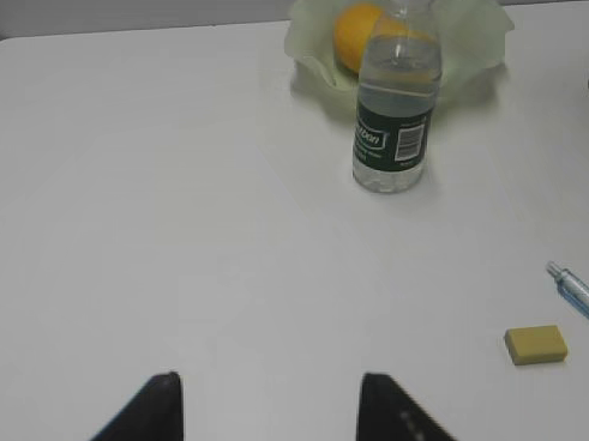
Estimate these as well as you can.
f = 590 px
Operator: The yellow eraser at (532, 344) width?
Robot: Something like 2.2 cm.
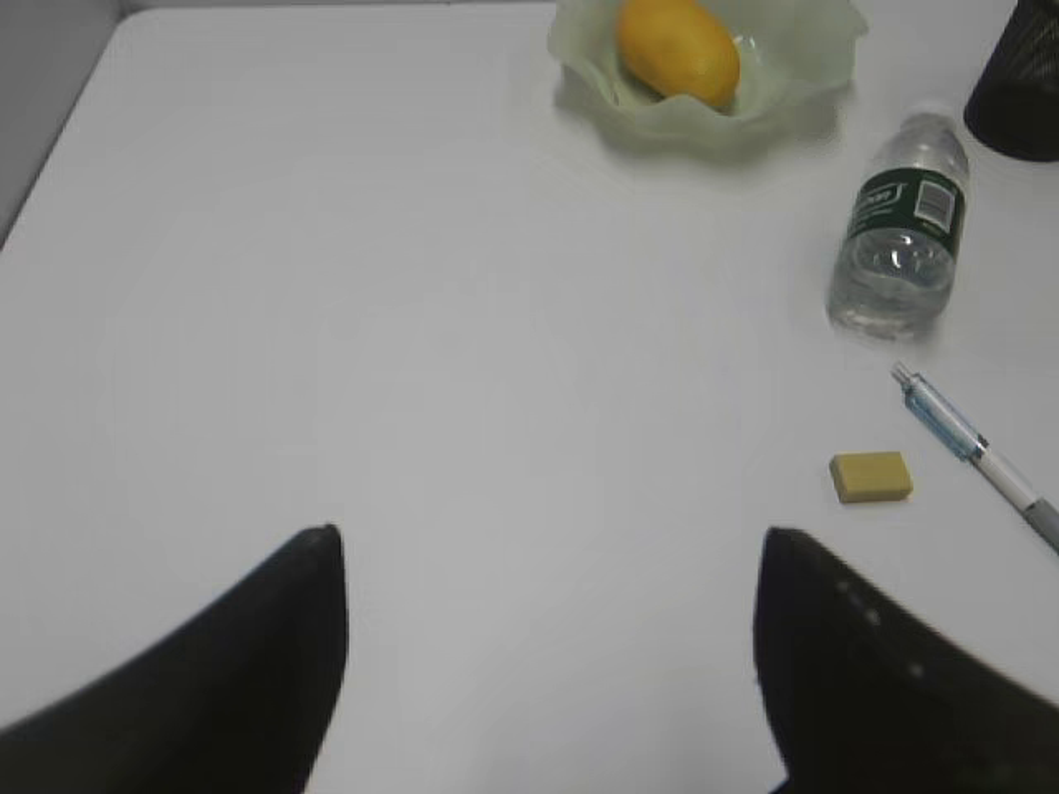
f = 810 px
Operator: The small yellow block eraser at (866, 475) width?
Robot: Something like 2.2 cm.
